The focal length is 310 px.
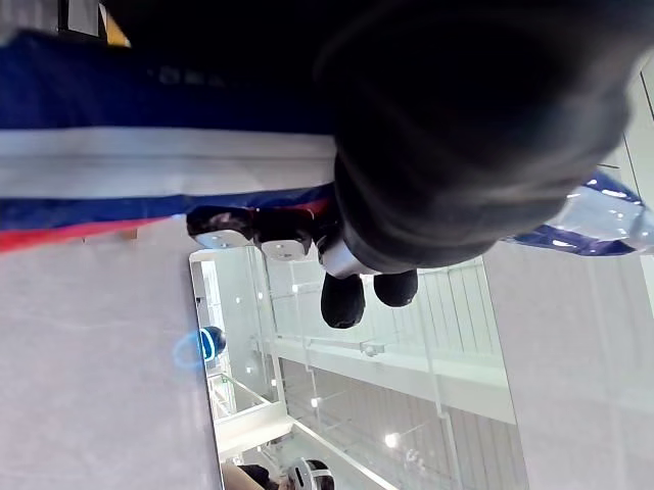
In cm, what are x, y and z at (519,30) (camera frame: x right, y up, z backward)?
(2.3, 2.8, -3.8)

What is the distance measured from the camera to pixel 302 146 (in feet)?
0.21

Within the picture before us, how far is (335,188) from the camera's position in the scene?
0.242 feet

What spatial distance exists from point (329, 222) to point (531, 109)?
2.29 inches

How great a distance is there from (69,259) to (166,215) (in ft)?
1.06

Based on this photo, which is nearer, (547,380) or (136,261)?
(136,261)

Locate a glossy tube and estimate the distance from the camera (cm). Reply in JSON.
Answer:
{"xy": [102, 174], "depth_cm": 5.3}

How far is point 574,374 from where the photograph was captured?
0.80 metres

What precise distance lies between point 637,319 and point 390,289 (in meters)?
0.89

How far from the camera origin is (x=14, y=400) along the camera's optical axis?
26.4 cm

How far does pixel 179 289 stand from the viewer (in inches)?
13.71

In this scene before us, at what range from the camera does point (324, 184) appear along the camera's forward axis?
7.3cm

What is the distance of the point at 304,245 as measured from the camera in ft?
0.32

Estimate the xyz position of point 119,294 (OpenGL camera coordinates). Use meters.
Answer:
(-0.222, -0.039, -0.318)

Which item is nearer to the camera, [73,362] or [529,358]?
[73,362]

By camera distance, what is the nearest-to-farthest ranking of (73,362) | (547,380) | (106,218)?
(106,218), (73,362), (547,380)

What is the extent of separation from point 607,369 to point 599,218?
0.88 meters

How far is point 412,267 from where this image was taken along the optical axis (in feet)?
0.27
